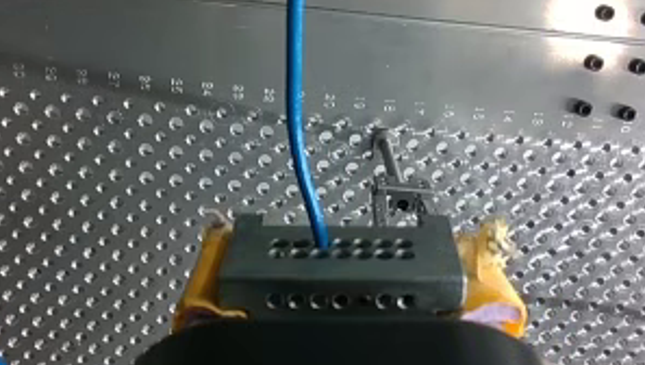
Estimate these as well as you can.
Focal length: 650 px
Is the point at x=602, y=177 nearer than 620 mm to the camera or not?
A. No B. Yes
B
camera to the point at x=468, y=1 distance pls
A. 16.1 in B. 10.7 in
A
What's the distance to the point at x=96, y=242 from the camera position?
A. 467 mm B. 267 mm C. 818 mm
A
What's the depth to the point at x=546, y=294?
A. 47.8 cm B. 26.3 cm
A
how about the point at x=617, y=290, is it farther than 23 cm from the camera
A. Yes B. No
A
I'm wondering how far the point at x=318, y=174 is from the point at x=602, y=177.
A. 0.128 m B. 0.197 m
B
